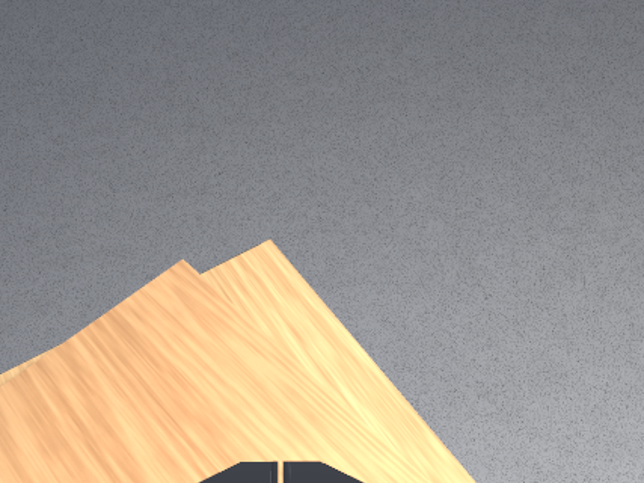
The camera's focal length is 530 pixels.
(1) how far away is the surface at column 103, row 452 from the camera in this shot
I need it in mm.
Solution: 360 mm
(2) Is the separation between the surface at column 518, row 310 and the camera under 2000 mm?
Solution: yes
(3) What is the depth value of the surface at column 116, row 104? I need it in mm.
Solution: 1683 mm
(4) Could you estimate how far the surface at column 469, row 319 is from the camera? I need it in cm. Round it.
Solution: 120 cm
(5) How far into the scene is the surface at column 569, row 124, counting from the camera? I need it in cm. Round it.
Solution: 166 cm
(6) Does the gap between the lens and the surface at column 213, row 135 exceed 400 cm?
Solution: no
